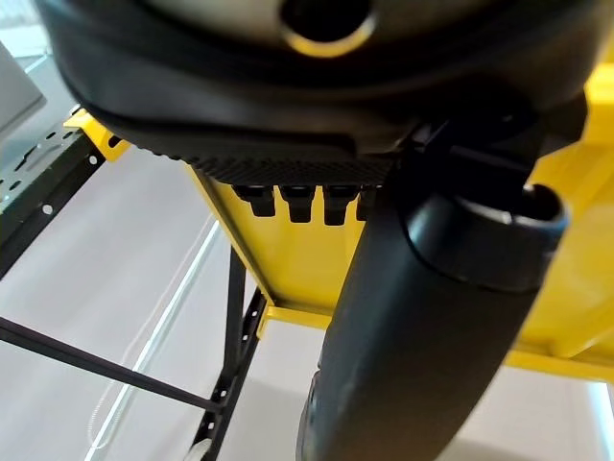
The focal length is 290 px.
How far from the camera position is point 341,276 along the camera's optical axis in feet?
0.776

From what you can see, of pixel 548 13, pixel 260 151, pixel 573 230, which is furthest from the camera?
pixel 573 230

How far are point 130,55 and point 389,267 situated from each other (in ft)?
0.192

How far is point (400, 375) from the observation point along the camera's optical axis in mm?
62

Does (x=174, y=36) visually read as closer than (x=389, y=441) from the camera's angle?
Yes

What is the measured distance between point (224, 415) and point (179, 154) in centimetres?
72.0

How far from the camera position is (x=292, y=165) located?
0.227 feet

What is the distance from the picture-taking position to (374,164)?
0.062 m

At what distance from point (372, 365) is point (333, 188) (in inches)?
2.57

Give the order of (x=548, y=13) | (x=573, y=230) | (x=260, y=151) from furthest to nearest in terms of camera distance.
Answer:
1. (x=573, y=230)
2. (x=260, y=151)
3. (x=548, y=13)

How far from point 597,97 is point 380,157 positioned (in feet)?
0.321

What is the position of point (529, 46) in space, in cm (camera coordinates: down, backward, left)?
(-2.8, -4.1, -3.0)

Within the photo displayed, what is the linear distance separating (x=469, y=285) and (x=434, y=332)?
12 millimetres

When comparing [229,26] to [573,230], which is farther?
[573,230]

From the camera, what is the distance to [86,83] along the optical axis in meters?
0.054

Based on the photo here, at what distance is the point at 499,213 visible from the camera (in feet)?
0.158

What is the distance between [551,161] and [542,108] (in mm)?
120

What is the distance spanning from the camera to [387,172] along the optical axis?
0.221 ft

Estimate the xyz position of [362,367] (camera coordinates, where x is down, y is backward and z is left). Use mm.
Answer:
(28, -65, -9)

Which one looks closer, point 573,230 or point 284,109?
point 284,109

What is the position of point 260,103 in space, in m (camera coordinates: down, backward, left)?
(-0.024, -0.051, 0.011)

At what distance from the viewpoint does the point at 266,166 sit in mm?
72

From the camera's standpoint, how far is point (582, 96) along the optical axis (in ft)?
0.169
